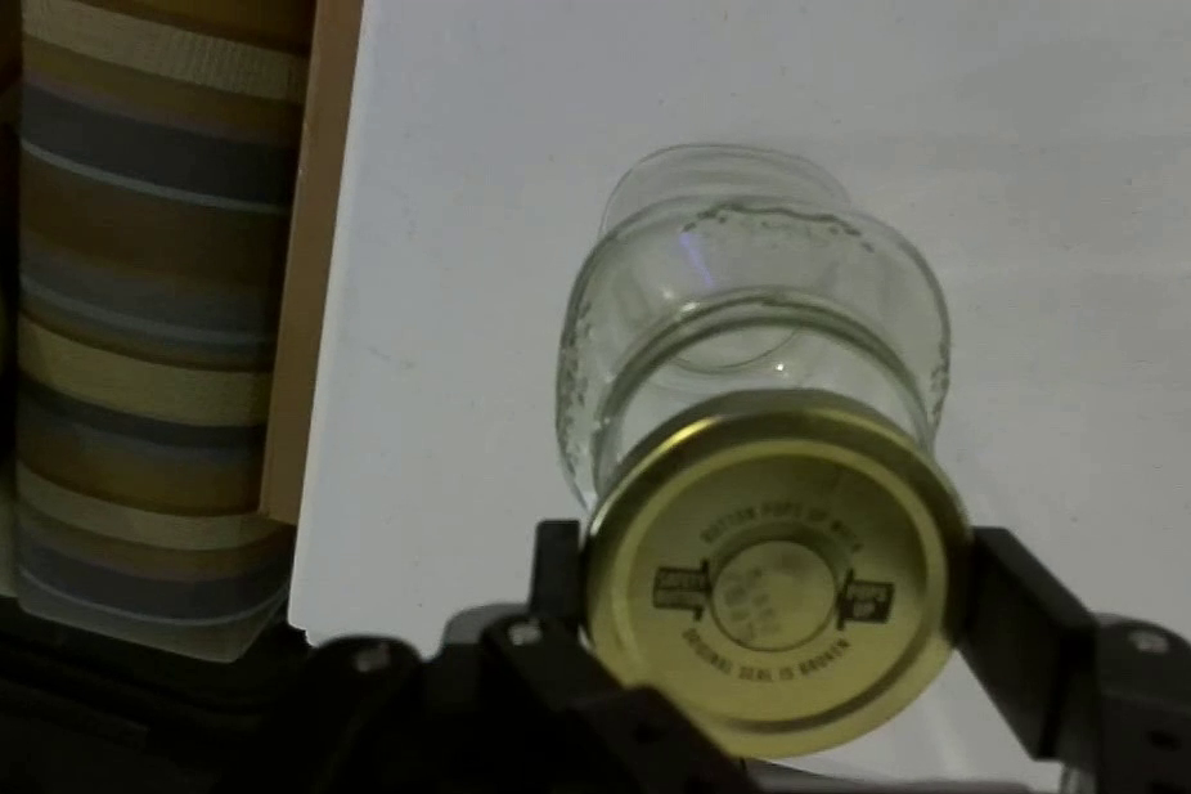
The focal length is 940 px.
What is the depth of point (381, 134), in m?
0.31
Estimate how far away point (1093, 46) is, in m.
0.29
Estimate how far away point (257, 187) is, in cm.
37.3
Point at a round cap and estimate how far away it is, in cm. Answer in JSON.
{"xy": [776, 551], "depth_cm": 15.0}
